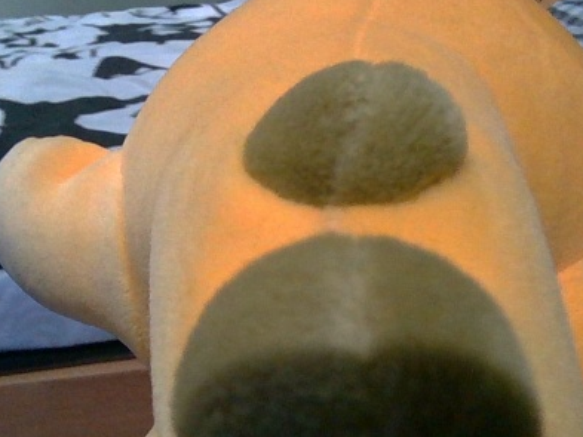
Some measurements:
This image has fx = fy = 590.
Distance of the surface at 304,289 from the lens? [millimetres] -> 64
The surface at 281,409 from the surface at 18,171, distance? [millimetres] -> 108
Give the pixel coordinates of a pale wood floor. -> Not visible.
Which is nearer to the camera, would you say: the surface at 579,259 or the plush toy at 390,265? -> plush toy at 390,265
